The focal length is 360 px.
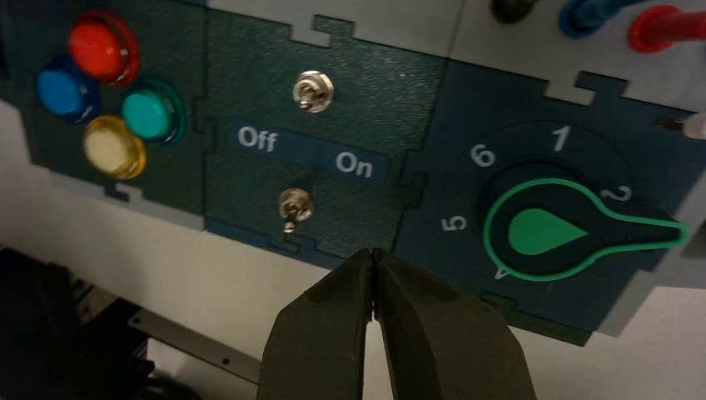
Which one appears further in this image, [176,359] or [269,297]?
[176,359]

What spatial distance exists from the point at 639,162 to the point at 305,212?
0.454 ft

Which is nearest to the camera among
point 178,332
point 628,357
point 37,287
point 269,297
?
point 628,357

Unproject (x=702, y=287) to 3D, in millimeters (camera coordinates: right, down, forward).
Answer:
(145, 36, 145)

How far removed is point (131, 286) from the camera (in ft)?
1.15

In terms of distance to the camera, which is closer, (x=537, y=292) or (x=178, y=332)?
(x=537, y=292)

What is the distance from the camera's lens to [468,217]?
0.511ft

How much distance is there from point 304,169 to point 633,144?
13.2 centimetres

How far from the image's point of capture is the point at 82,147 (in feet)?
0.62

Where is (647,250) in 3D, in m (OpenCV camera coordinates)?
(0.122, 0.020, 0.144)

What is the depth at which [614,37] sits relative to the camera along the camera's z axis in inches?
4.68

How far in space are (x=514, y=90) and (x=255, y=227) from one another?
0.14 metres

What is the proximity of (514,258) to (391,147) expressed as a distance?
0.07 m

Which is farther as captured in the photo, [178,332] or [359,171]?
[178,332]

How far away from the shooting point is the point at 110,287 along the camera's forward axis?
1.185 ft

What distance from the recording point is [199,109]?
0.542ft

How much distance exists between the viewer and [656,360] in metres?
0.21

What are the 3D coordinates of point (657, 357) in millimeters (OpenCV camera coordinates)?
(186, 94, 212)

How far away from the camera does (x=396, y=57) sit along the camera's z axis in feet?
0.45

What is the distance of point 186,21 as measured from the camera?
15.0 cm

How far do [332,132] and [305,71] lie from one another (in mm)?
27

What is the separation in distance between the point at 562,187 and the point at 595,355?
0.17 meters

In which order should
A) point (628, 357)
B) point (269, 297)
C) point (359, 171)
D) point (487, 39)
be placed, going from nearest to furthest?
point (487, 39), point (359, 171), point (628, 357), point (269, 297)
